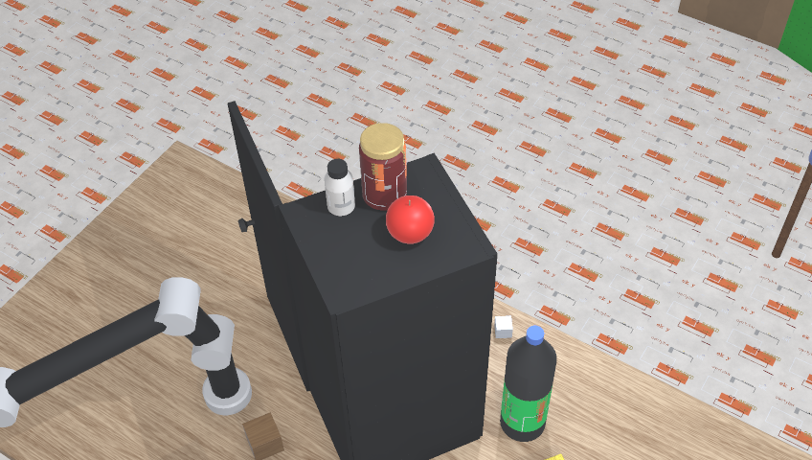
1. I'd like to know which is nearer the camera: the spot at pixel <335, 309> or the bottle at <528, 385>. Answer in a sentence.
The spot at pixel <335, 309> is nearer.
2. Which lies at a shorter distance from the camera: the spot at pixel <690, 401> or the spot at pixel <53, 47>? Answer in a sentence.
It's the spot at pixel <690, 401>.
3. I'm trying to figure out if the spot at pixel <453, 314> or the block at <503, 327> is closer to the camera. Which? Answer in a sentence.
The spot at pixel <453, 314> is nearer.
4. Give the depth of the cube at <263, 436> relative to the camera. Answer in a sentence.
I'd say 197 cm.
